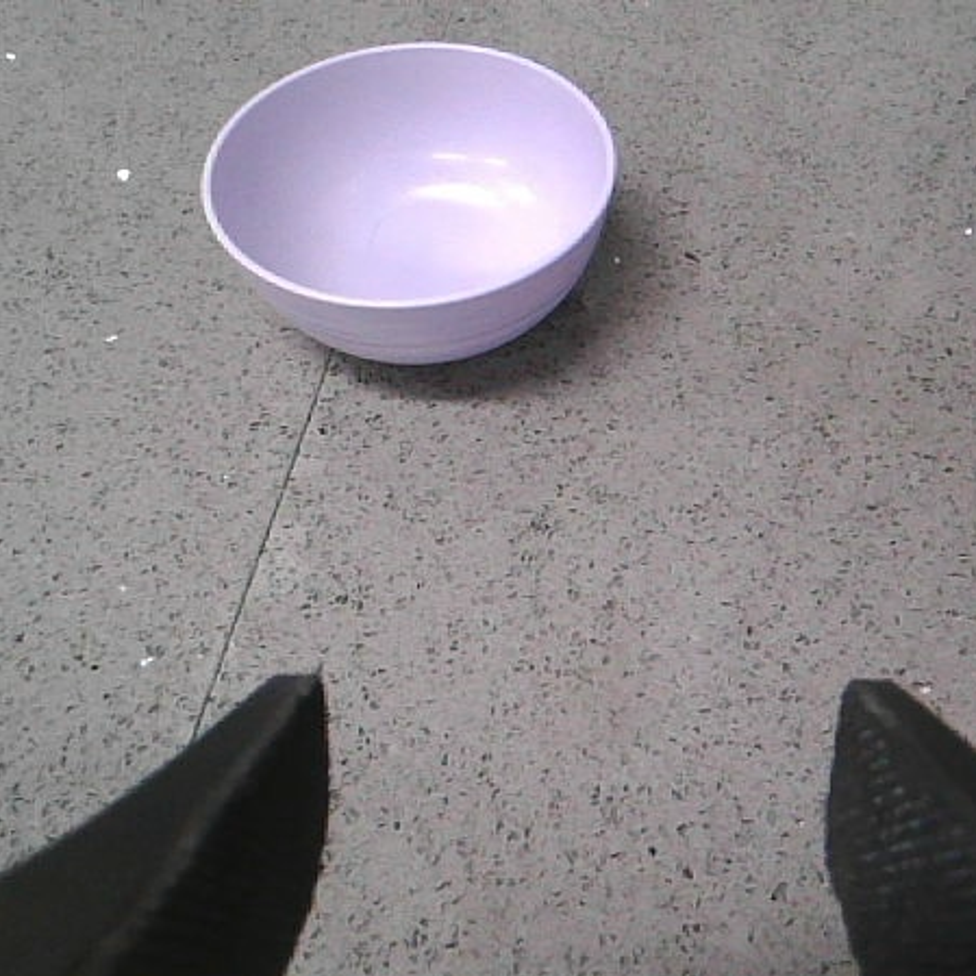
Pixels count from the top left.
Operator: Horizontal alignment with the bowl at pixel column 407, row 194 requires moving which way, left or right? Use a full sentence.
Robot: In the photo, the bowl at pixel column 407, row 194 is found to the left of the gripper.
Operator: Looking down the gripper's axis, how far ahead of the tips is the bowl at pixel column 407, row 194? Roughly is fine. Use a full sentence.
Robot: In the pointing direction, the distance still to close between the jaws and the bowl at pixel column 407, row 194 is 0.32m.
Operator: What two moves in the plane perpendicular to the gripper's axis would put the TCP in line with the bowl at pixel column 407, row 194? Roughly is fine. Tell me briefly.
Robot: The gripper should go 0.06m to the left and 0.03m up.
